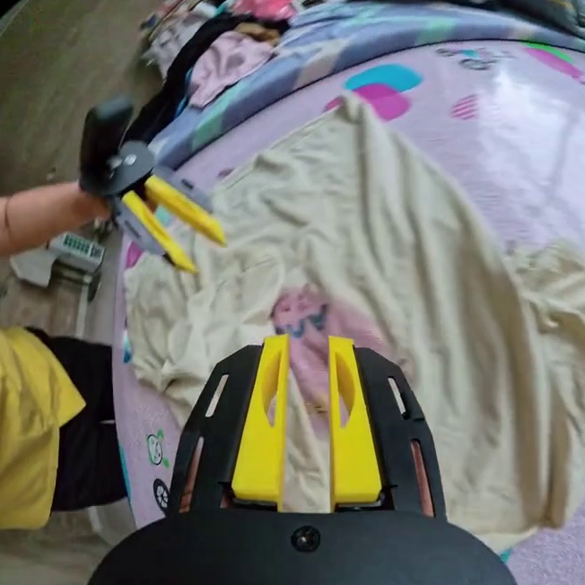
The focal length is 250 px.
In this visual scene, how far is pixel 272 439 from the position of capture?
2.59 inches

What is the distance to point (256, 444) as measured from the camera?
0.064 metres

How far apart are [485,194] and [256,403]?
34.0 cm

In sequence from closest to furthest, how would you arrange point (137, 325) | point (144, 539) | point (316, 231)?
point (144, 539) < point (316, 231) < point (137, 325)

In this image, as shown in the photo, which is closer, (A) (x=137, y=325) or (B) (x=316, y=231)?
(B) (x=316, y=231)

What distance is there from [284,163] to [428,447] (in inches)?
18.16

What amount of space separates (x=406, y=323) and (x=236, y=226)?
1.032ft

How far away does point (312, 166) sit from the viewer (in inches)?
15.45

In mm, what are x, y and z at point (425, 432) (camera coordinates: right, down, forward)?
(42, 42, 64)

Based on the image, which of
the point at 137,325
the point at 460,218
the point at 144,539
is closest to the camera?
the point at 144,539

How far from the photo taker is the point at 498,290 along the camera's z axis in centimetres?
19.4

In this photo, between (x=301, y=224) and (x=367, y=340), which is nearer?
(x=367, y=340)

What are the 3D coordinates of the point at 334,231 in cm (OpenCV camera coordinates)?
(5.2, -7.7, 31.8)

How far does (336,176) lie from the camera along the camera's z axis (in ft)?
1.167

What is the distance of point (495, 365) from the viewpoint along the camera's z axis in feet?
0.576

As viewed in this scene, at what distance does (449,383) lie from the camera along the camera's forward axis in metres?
0.194

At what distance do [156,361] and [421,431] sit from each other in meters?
0.462

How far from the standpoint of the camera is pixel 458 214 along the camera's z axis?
0.245 metres

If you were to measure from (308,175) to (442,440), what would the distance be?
395mm

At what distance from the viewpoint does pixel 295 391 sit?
0.877 ft

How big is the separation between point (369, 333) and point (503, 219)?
213mm

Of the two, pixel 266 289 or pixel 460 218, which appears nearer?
pixel 460 218

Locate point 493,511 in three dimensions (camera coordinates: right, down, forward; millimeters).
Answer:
(187, 188, 123)
